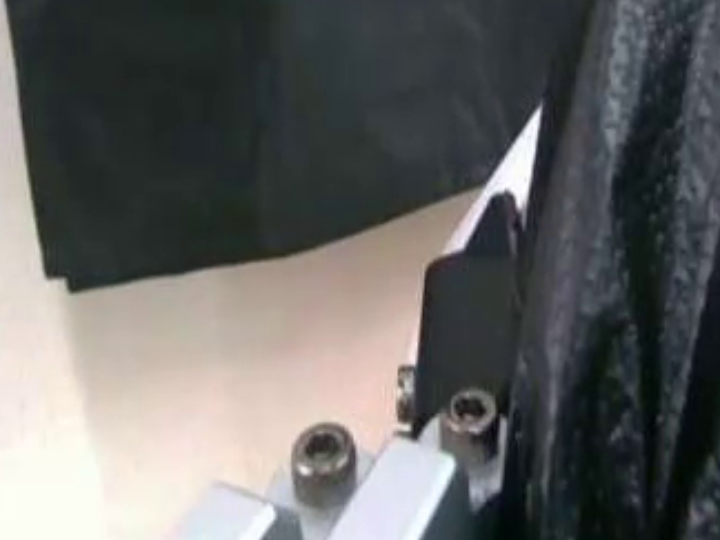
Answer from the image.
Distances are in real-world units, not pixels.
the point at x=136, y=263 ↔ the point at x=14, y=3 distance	8.2 centimetres.
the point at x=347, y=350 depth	40.9 centimetres.
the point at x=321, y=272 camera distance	39.3 centimetres.
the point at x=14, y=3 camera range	26.6 centimetres.
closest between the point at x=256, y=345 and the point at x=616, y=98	The point at x=616, y=98.
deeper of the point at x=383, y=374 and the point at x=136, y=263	The point at x=383, y=374.
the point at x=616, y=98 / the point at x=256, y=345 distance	32.3 centimetres.
